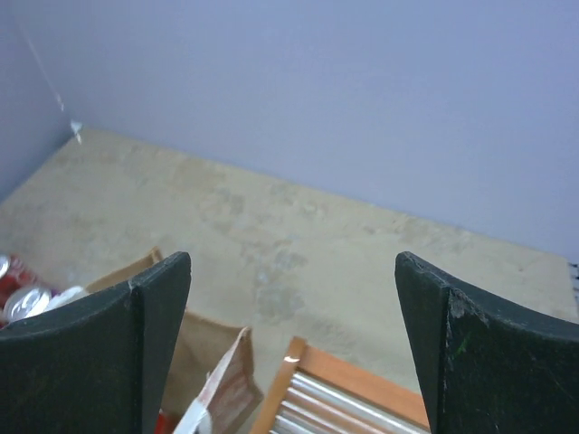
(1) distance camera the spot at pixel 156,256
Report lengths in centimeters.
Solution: That's 36.4 cm.
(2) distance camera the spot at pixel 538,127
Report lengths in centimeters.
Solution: That's 54.1 cm.
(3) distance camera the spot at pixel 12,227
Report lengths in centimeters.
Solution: That's 65.3 cm.
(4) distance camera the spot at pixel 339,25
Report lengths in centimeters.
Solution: That's 51.4 cm.
